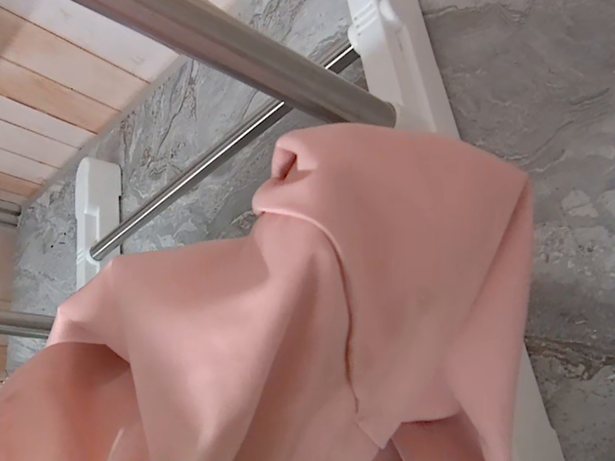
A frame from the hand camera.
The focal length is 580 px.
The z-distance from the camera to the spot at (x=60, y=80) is 64.5 cm.
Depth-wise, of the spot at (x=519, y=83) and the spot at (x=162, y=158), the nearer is the spot at (x=519, y=83).
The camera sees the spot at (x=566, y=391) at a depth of 29.8 cm.
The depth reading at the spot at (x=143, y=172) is 61.4 cm.
